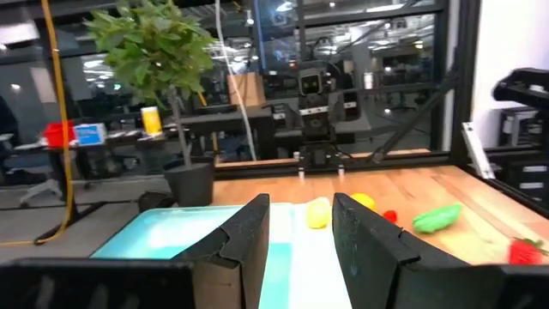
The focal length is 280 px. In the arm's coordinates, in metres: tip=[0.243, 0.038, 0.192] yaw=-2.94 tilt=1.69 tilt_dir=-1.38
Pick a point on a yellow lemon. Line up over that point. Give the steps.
Yellow lemon: at (319, 209)
Where the gripper would land: below the image
Gap right in the image: about 0.047 m
Gap up in the image: about 0.346 m
Image right, in the arm's axes = (cos(yaw), sin(yaw)) = (cos(-2.94), sin(-2.94)) = (-0.980, -0.200)
Image up, in the arm's axes = (-sin(yaw), cos(yaw)) = (0.200, -0.980)
Move = gap right * image right + gap up * image up = 0.047 * (-0.980, -0.200) + 0.346 * (0.200, -0.980) = (0.023, -0.348) m
New position = tip + move = (0.243, 0.038) + (0.023, -0.348) = (0.266, -0.310) m
Length of the move = sqrt(0.023^2 + (-0.348)^2) = 0.349 m
Lined up already (within 0.02 m)? 0.349 >= 0.02, so no
